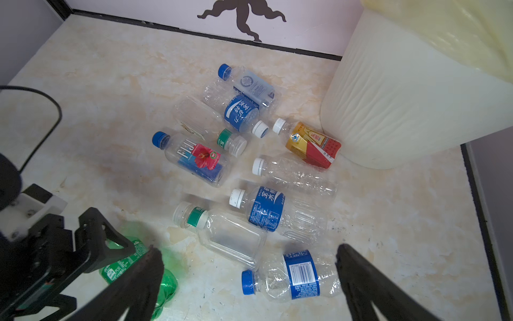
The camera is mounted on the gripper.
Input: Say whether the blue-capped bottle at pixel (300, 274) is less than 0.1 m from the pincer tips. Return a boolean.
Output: false
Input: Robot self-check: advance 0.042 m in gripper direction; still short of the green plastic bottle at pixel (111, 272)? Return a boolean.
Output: true
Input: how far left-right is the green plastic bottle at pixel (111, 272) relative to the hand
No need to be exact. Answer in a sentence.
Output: To be in line with the green plastic bottle at pixel (111, 272), the fingertips should slide 0.20 m to the left.
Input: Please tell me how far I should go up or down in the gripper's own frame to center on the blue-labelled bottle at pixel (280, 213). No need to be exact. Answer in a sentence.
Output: In gripper coordinates, the vertical correction needed to align with the blue-labelled bottle at pixel (280, 213) is 0.12 m down.
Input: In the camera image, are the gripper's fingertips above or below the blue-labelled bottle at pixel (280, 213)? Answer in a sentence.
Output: In the camera image, the gripper's fingertips are below the blue-labelled bottle at pixel (280, 213).
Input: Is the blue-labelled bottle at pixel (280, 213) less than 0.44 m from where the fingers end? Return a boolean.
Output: true
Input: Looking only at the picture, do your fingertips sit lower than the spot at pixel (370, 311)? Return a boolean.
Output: False.
